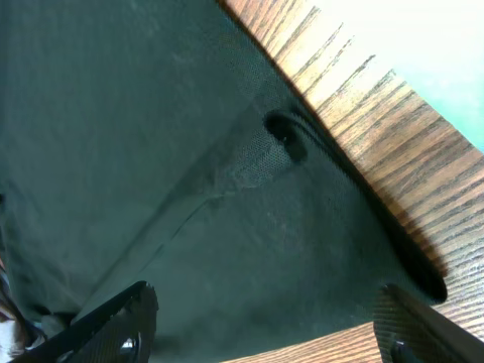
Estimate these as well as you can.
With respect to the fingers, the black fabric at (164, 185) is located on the left.
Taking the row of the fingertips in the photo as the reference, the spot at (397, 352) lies below it.
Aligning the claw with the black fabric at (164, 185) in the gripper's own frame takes 66 millimeters left and 21 millimeters down.
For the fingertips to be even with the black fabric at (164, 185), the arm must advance 123 millimeters.
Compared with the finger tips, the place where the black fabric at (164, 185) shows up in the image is higher.
